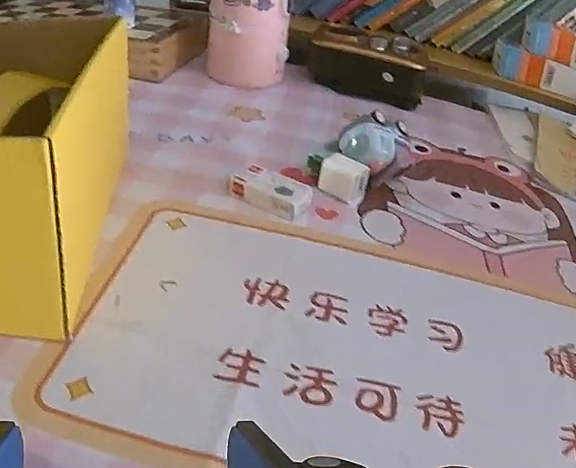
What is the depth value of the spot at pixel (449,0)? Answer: Approx. 76.0 cm
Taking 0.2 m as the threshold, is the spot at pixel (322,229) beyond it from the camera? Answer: Yep
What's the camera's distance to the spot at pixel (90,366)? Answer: Approx. 29.6 cm
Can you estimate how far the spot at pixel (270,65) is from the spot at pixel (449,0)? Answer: Approx. 29.7 cm
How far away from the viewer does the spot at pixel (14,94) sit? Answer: Approx. 37.2 cm
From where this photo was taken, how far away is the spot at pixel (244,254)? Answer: Approx. 39.8 cm
